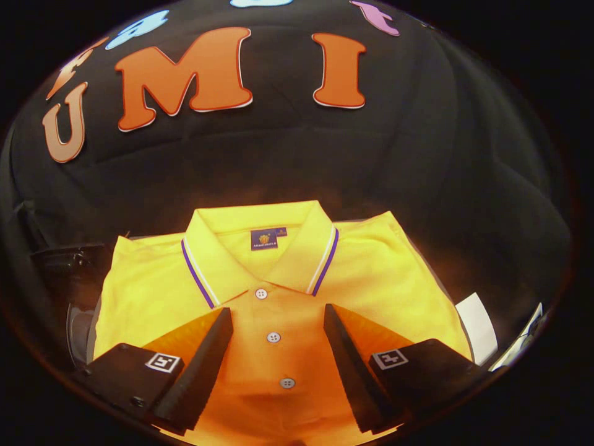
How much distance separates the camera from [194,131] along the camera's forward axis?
0.430 m

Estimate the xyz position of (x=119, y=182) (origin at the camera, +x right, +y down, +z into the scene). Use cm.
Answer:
(-56.4, -15.6, 43.1)

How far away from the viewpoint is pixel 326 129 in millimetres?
524

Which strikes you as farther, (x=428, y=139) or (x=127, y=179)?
(x=428, y=139)

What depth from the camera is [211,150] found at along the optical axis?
0.483 m

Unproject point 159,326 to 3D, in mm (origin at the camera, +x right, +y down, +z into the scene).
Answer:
(-121, 108, 123)

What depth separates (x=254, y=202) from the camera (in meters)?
0.627

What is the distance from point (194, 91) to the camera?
35.1cm

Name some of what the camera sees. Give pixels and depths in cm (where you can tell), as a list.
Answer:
- white sheet (476, 325)
- folded yellow polo shirt (273, 291): 16.2 cm

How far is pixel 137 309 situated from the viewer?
130 millimetres

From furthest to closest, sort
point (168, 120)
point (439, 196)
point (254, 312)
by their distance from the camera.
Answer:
1. point (439, 196)
2. point (168, 120)
3. point (254, 312)

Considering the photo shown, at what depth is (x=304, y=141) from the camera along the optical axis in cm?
53.6

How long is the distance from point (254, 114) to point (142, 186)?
423 millimetres

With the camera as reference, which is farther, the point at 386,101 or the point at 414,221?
the point at 414,221

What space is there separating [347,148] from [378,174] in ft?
0.586

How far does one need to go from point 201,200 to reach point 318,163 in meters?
0.388

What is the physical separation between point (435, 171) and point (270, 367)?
969 millimetres

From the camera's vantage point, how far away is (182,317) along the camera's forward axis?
0.136m
